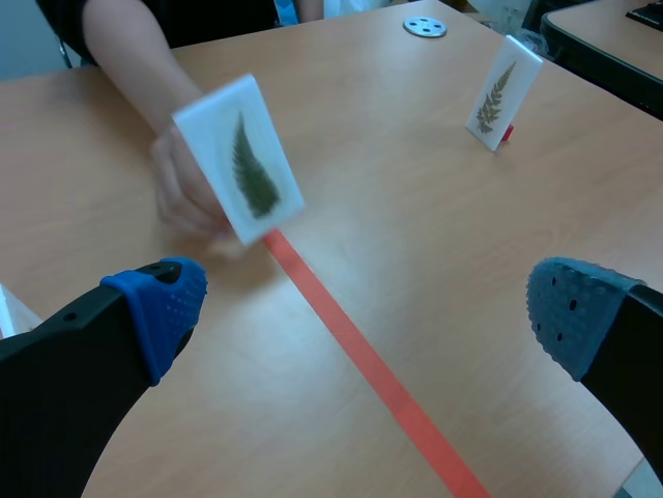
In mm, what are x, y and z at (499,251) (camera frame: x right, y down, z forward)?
(153, -5, 379)

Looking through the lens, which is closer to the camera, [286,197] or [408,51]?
[286,197]

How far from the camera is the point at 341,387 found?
29.1cm

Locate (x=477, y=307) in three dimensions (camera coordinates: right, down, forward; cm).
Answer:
(11.9, 4.3, 34.0)

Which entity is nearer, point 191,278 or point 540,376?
point 191,278

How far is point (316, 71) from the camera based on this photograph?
530 millimetres

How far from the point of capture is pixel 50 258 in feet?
1.086

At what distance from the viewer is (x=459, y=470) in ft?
0.870

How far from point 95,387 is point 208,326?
24.2 cm

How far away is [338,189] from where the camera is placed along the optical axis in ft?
1.335

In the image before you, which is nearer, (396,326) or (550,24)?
(396,326)

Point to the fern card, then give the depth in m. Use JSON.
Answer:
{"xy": [240, 160], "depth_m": 0.279}

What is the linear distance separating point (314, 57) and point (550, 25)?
21.68 inches

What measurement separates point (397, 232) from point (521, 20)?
1.744 meters

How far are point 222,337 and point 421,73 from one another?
1.453 feet

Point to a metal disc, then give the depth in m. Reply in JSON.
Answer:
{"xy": [425, 25], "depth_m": 0.642}

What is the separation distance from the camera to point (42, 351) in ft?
0.205

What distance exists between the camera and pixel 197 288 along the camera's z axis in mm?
103

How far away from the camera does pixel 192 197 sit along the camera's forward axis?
308mm
